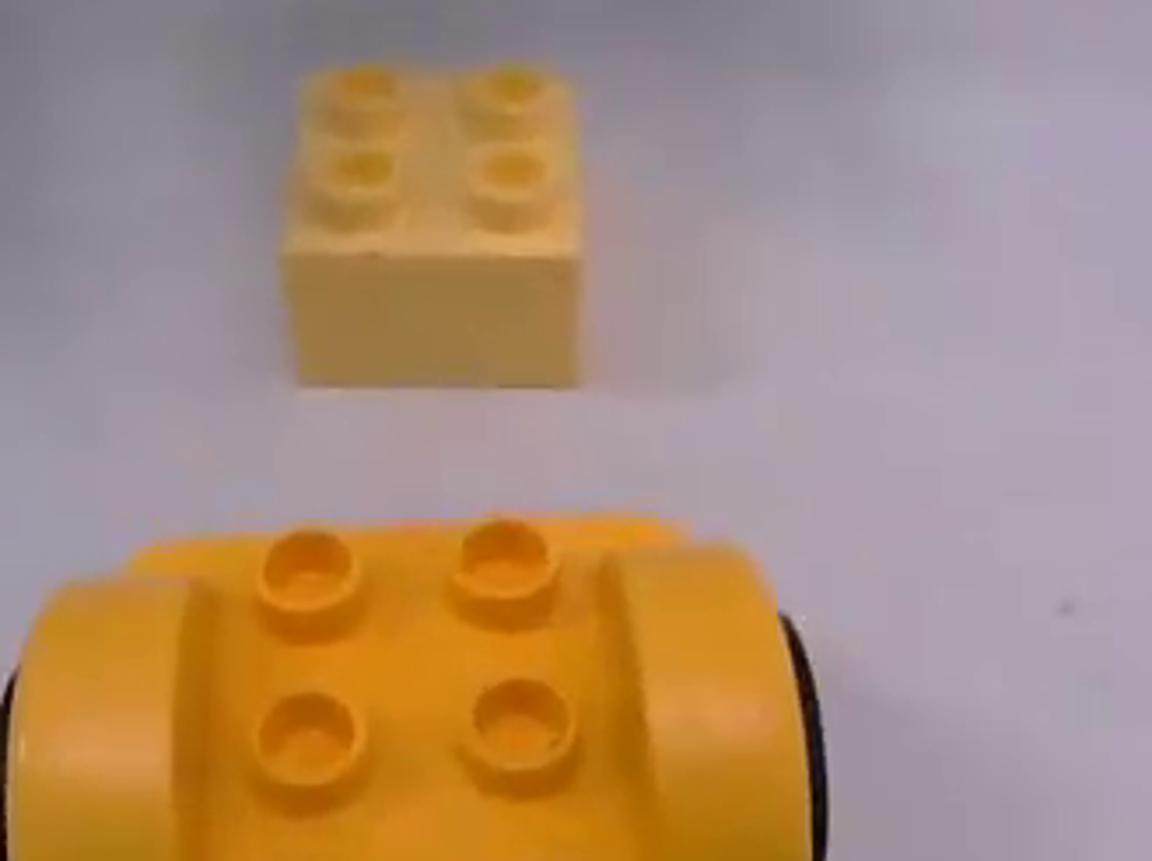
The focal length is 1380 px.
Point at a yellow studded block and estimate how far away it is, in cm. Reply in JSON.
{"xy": [432, 250], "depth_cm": 14.5}
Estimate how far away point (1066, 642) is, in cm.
14.1
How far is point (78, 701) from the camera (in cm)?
9.6
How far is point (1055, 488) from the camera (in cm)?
15.3
